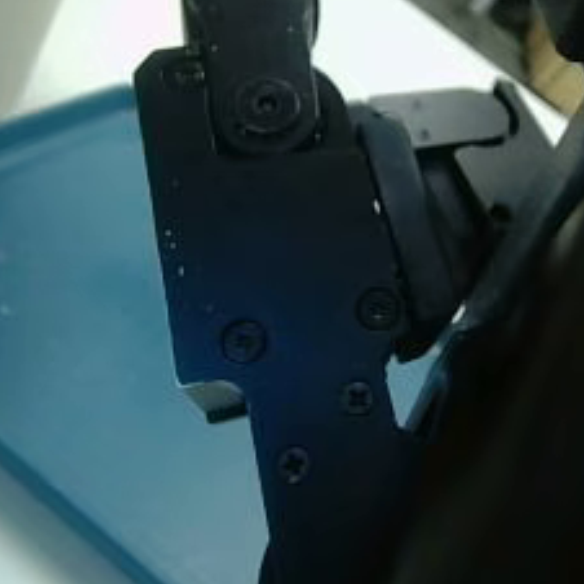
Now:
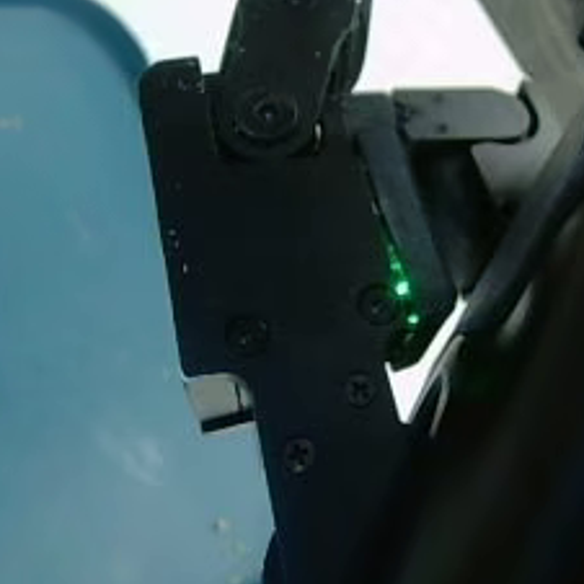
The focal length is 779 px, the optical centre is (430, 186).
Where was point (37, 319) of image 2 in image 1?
hidden
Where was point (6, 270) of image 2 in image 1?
hidden
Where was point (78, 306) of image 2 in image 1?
hidden
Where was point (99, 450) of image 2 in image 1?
hidden
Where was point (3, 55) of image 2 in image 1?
[124, 160]
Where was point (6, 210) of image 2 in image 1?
hidden
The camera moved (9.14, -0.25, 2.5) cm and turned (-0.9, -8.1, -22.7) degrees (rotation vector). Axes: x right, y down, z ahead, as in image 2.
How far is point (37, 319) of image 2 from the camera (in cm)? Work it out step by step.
Same point in image 1: hidden, so can't triangulate
Depth by eye ≈ 24.7 cm
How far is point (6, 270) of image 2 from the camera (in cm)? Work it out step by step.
Same point in image 1: hidden, so can't triangulate
Depth by eye ≈ 24.6 cm
